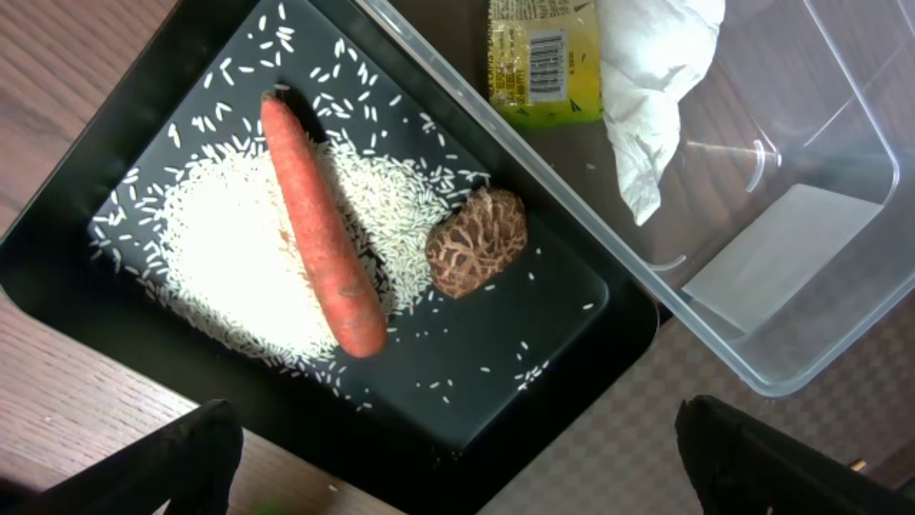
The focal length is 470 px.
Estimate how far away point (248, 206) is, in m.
0.233
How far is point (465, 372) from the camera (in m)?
0.292
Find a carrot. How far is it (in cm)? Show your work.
Pixel: (322, 231)
Endpoints: (263, 102), (371, 353)
Span in the image = √((371 - 263)² + (353 - 102)²) = 273 px
Actual span ≈ 13.1 cm
Distance from the camera = focal length · actual span / span in the image = 470 · 13.1 / 273 = 22.6 cm
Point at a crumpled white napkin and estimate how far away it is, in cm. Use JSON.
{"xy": [651, 72], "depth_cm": 22.5}
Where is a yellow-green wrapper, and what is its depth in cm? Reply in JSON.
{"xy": [542, 59], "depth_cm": 20.9}
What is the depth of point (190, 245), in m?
0.235
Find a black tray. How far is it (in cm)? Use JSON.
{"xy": [572, 306], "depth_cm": 29.0}
